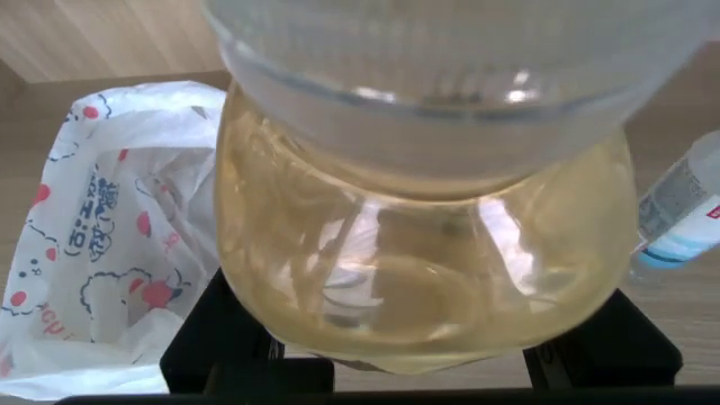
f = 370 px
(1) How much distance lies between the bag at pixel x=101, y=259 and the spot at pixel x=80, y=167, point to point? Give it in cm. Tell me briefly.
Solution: Around 9.8 centimeters, point to point.
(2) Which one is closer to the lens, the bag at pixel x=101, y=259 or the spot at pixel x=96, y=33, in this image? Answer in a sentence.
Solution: The bag at pixel x=101, y=259 is in front.
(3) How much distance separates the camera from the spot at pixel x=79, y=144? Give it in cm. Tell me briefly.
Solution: Estimated at 37.7 centimeters.
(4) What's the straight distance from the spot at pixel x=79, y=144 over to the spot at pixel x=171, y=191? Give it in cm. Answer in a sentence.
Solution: I get 11.1 centimeters.
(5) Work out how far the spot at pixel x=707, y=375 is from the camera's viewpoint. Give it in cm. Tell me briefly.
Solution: Looks like 31.1 centimeters.
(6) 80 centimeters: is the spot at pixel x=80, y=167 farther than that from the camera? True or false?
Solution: false
